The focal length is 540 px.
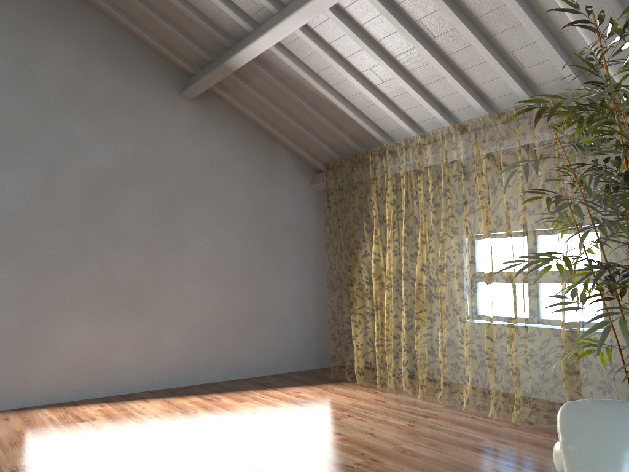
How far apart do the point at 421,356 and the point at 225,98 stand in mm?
17469

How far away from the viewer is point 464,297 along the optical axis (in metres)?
13.6

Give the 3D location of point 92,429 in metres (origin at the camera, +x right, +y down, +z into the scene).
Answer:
(-1.75, 1.52, 4.29)

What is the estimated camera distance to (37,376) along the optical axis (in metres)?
5.12

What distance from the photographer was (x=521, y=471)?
3.28 m

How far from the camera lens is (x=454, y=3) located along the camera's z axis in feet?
13.0

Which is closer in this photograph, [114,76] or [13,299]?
[13,299]

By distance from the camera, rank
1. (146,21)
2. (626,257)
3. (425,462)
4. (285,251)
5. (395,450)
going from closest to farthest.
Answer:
(425,462)
(395,450)
(146,21)
(285,251)
(626,257)

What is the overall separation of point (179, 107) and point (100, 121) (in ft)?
2.94

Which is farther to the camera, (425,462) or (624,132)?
(425,462)

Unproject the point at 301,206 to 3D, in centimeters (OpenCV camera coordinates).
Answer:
(-17, -38, 703)

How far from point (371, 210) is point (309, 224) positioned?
9696 mm

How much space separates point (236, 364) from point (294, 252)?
1.55 meters

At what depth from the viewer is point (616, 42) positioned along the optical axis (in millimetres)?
2771

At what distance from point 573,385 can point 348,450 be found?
48.1 ft

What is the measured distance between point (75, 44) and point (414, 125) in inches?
139

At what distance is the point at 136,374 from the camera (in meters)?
5.66

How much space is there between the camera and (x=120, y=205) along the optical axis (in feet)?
18.6

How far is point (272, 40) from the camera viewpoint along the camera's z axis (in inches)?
184

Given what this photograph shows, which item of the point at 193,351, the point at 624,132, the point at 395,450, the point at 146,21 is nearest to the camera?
the point at 624,132

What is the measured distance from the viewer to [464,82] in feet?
15.2

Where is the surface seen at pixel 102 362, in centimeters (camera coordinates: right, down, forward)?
(-213, 127, 547)

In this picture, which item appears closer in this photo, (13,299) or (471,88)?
(471,88)
